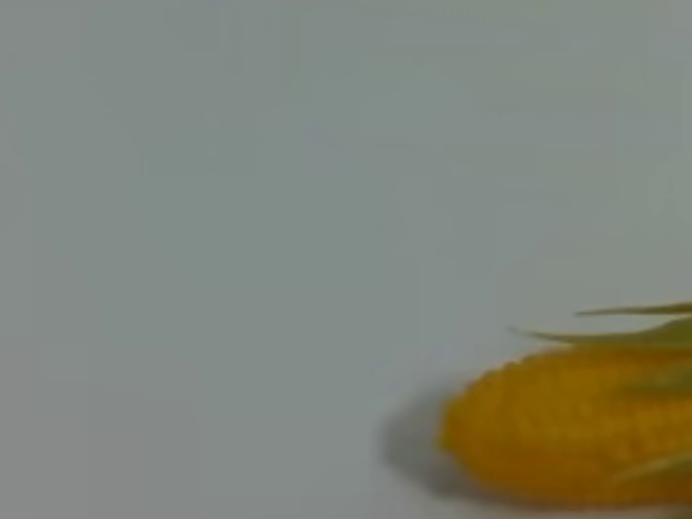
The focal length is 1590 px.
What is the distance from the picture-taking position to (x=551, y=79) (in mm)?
480

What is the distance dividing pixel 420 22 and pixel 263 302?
11.3 cm

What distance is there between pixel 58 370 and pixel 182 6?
0.136 m

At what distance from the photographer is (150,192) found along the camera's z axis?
46.4cm

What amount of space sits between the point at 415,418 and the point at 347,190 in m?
0.077

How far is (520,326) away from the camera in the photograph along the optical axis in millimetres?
430

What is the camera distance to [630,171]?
45.8 cm

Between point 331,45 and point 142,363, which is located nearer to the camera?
point 142,363

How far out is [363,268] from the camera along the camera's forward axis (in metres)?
0.444

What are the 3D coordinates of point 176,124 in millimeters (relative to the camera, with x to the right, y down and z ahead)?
(-51, -41, 479)

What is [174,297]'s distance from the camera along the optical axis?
1.450 ft

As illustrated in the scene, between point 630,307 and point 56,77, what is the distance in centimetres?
19.1

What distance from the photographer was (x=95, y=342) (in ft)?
1.429

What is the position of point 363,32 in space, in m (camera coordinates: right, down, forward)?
(0.005, -0.071, 0.496)

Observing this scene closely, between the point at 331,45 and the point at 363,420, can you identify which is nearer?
the point at 363,420

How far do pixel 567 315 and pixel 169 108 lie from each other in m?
0.138

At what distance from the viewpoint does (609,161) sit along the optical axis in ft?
1.510

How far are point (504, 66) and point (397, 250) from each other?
0.076m

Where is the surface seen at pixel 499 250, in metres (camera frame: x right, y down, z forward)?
(0.043, -0.003, 0.445)

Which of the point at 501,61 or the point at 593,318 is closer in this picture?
the point at 593,318

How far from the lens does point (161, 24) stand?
502mm
